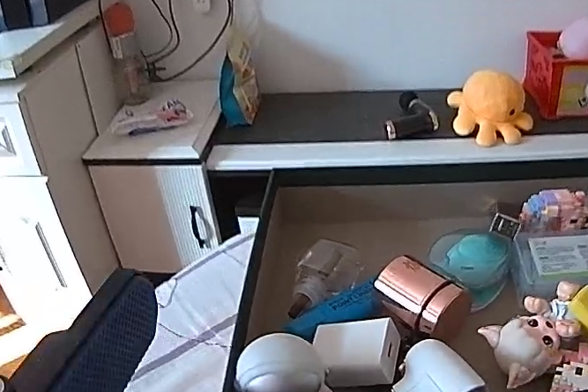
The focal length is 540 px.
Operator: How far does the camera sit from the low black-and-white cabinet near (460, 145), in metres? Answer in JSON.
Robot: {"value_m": 1.196}
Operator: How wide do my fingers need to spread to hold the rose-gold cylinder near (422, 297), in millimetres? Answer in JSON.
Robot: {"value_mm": 41}
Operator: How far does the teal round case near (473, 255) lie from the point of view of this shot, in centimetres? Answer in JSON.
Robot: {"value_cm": 37.4}
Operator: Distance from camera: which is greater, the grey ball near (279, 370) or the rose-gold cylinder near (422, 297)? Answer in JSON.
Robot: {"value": "rose-gold cylinder"}
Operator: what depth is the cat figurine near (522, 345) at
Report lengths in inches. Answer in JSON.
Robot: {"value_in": 11.5}
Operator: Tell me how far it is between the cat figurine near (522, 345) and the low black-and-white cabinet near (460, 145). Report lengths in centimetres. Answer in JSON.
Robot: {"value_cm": 91.2}
